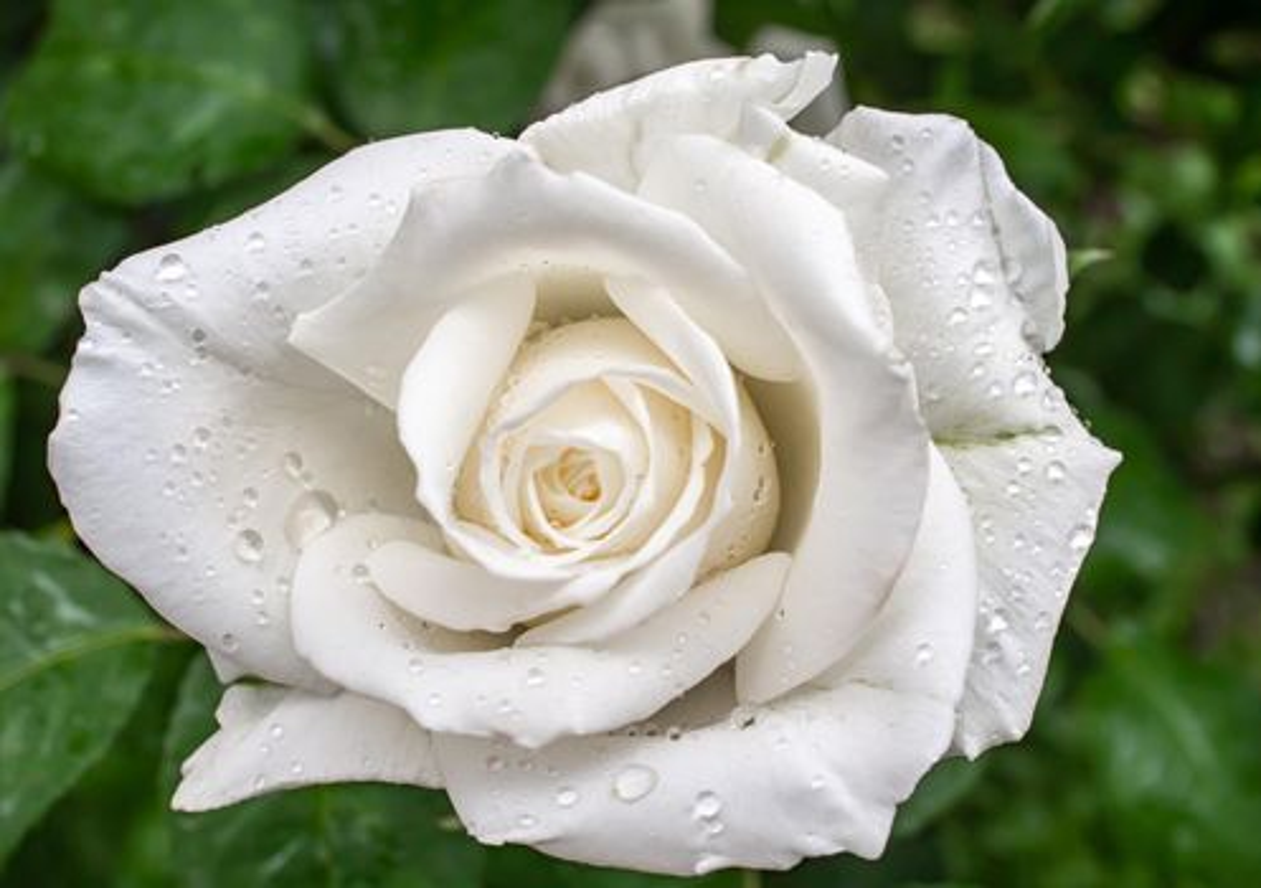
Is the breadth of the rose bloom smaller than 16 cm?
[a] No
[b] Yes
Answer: b
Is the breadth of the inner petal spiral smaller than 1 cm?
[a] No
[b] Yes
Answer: a
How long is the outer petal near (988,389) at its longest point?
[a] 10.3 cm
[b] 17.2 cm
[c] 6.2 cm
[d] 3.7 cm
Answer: c
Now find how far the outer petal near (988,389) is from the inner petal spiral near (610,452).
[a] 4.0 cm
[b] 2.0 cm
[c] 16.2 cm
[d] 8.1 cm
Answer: a
